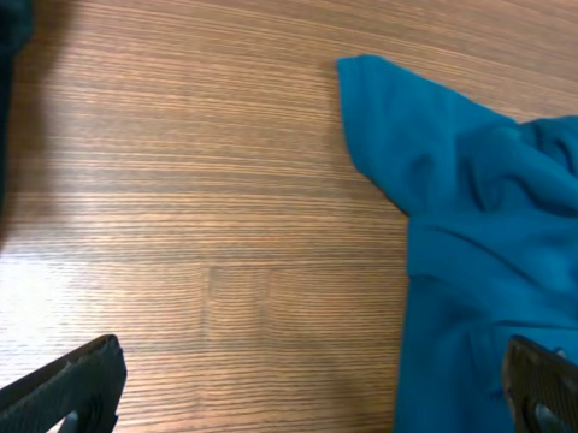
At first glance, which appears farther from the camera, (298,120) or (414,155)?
(298,120)

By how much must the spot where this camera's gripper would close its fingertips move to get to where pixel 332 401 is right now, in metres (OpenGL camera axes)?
(0.022, -0.084, -0.151)

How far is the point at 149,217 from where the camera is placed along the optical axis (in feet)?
0.805

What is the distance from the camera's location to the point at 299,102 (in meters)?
0.280

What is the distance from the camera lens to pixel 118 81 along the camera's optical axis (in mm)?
257

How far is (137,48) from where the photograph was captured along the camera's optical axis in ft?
0.865

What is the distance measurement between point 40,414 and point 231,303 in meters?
0.176

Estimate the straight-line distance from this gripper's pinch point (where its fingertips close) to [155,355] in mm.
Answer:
166

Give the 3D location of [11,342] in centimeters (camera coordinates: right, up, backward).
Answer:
(-14.9, -6.8, -21.9)

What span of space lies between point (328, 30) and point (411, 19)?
0.076 m

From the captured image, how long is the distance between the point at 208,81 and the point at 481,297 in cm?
22.4

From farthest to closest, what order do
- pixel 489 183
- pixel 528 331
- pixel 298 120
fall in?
1. pixel 298 120
2. pixel 489 183
3. pixel 528 331

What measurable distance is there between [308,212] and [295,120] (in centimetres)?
6.6

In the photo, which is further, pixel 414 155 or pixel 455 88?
pixel 455 88

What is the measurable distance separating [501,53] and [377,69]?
5.39 inches

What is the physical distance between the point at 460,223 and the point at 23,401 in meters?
0.229

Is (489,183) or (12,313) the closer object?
(12,313)

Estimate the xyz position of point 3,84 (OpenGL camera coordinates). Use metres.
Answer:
(-0.160, 0.074, -0.229)

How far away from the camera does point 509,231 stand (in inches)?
9.11

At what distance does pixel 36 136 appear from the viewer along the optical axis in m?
0.241

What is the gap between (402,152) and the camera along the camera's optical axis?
257mm

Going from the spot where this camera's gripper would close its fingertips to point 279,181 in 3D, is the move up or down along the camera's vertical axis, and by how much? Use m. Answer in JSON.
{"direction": "up", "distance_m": 0.058}

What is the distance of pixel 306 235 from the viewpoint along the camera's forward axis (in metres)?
0.263

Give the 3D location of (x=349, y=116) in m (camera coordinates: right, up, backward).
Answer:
(0.044, 0.071, -0.275)

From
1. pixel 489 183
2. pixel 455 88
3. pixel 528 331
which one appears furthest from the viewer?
pixel 455 88

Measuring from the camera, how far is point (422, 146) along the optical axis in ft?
0.839

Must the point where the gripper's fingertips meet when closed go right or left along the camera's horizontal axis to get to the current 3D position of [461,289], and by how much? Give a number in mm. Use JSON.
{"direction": "right", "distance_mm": 99}
